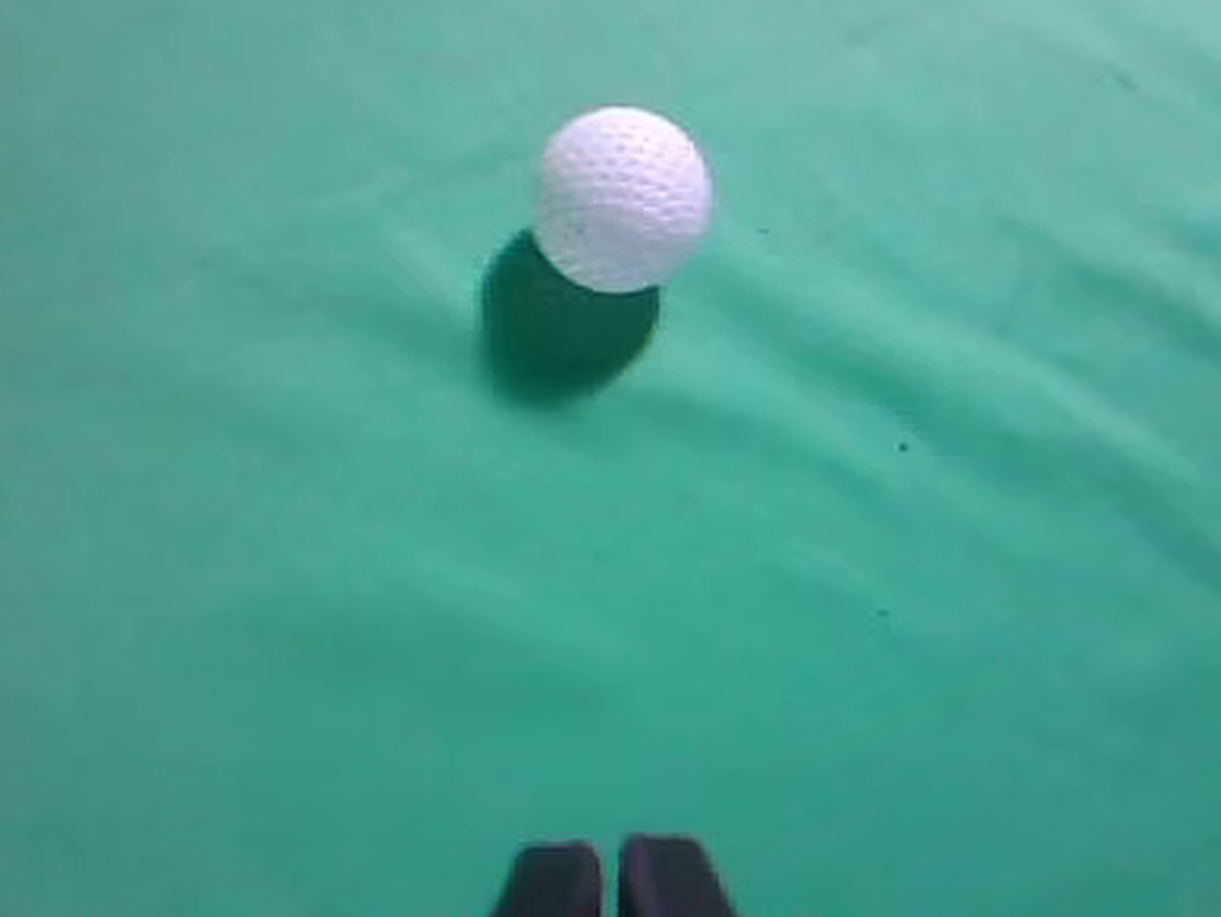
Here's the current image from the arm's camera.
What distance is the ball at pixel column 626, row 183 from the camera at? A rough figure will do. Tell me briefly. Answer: About 13 inches from the camera.
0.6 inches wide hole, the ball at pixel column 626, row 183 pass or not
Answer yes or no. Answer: No
